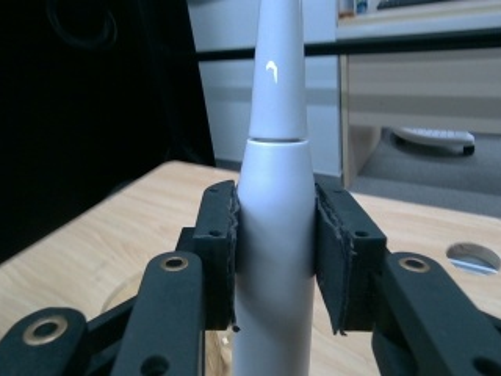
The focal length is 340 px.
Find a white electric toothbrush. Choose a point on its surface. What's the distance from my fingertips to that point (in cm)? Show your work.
Where the fingertips would meet: at (270, 213), depth ≈ 11.2 cm
White electric toothbrush: at (274, 185), depth ≈ 9.0 cm
Ahead = object depth - fingertip depth = 9.0 - 11.2 = -2.2 cm
Right of the fingertips ≈ -0.1 cm
Down from the fingertips ≈ -0.9 cm
Straight-line distance = √(ahead² + right² + down²) = √((-2.2)² + (-0.1)² + (-0.9)²) = 2.4 cm
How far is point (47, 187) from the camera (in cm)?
125.1
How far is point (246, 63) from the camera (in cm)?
148.0
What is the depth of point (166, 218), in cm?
52.1
